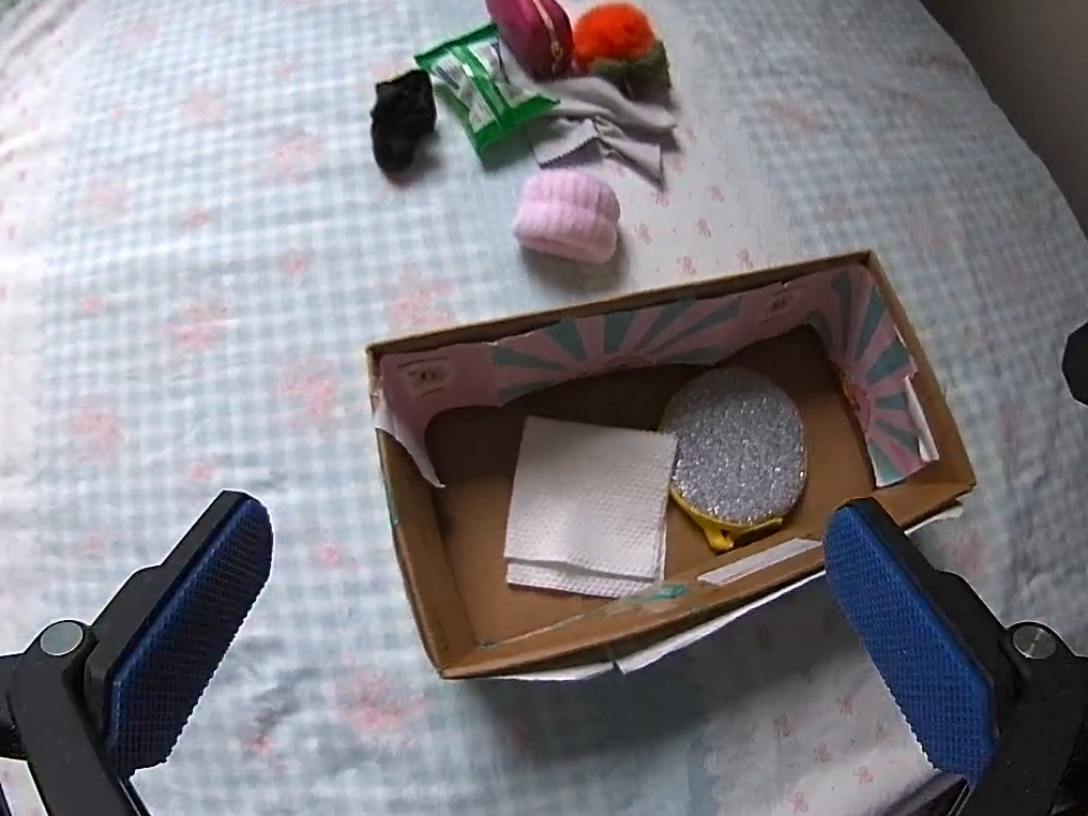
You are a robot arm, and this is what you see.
Tap the black scrunchie on its left side, camera view. Does the black scrunchie end up farther or closer, relative to the glittery silver pouch at <738, 454>? Answer in JSON.
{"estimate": "closer"}
Switching this landscape shot to portrait by rotating it 90 degrees to the right, is the glittery silver pouch at <738, 454> below or above the magenta zip pouch at <527, 15>? Answer in JSON.
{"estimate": "below"}
